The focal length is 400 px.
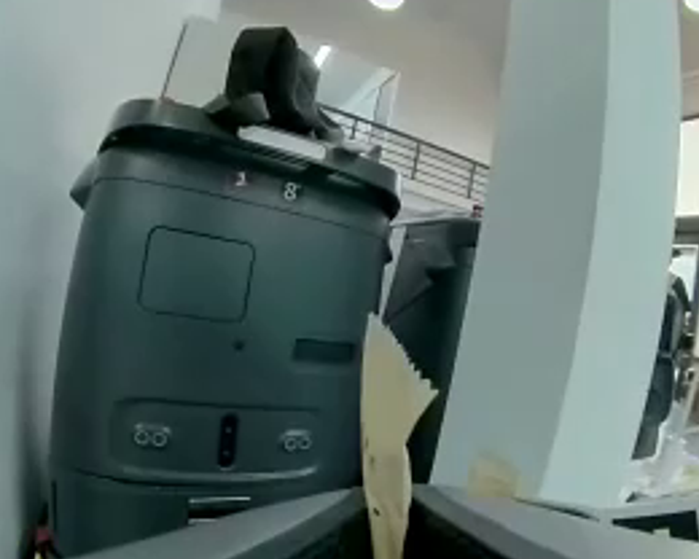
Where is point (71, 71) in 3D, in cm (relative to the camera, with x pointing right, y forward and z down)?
(-52.6, 64.4, -39.1)

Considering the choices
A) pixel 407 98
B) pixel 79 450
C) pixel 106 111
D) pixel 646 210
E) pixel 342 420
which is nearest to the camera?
pixel 646 210

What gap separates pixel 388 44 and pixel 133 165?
6.45 m

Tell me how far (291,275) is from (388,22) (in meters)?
6.26

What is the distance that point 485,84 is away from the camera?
6191 mm

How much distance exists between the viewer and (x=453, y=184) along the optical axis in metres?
6.81

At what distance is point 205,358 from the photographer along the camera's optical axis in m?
0.59

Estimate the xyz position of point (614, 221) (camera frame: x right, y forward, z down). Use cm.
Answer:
(33.7, 45.4, -7.7)

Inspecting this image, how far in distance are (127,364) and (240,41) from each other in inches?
21.71

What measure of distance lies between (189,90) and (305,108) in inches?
48.63

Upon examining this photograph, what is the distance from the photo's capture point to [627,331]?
0.48 m

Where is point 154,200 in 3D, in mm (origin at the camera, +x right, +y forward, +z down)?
(-284, 562, -116)

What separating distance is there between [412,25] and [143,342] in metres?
6.39

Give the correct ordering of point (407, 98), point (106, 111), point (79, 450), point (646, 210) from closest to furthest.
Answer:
point (646, 210) → point (79, 450) → point (106, 111) → point (407, 98)

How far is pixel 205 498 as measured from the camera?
0.59 m

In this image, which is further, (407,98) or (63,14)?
(407,98)

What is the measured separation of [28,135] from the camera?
1.803 ft

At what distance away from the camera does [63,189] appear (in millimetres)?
768

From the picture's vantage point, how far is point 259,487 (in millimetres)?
628

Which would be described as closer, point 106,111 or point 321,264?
point 321,264

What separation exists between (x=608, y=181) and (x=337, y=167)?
1.259ft

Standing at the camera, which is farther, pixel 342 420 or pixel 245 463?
pixel 342 420

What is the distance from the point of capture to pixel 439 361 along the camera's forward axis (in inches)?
37.21
